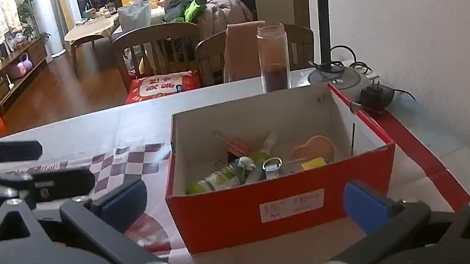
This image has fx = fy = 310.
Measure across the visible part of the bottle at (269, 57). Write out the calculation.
Real span ≈ 6.2 cm
Edge pixels: (259, 59), (288, 56)
Span in the image = √((288 − 259)² + (59 − 56)²) = 29 px
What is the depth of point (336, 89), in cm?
48.5
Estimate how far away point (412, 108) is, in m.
0.60
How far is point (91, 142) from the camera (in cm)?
64.1
